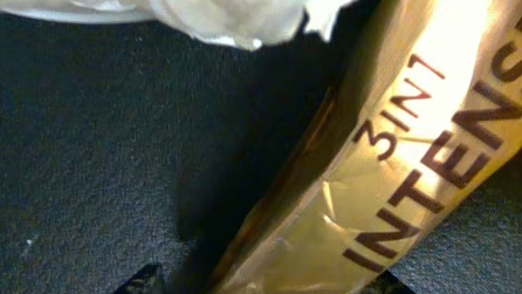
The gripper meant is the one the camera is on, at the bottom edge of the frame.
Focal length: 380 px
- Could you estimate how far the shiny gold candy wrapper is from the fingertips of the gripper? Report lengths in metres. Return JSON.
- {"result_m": 0.065}
